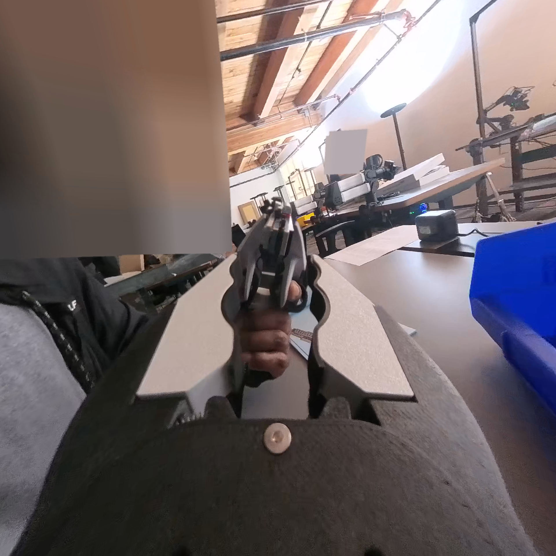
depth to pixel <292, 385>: 270 millimetres
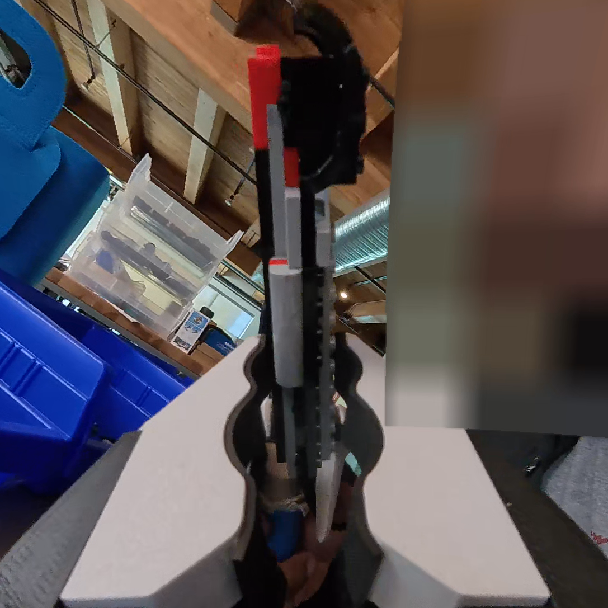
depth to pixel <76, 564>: 62 millimetres
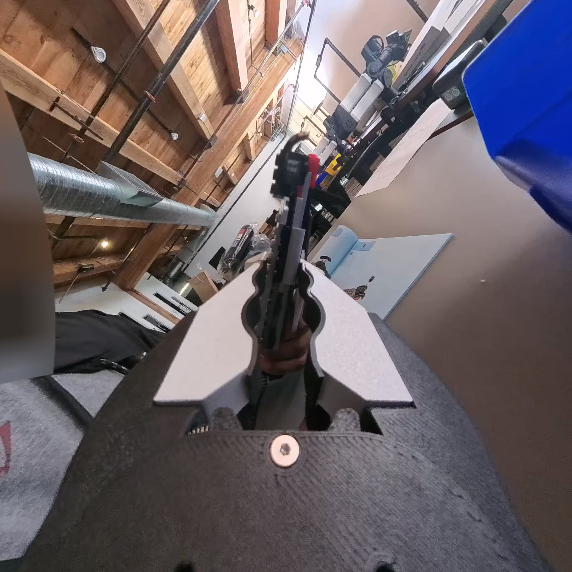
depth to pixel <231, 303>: 98 millimetres
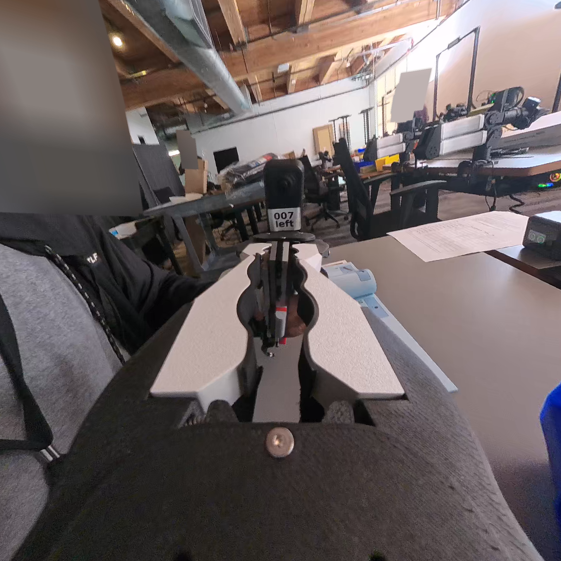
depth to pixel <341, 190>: 3515 millimetres
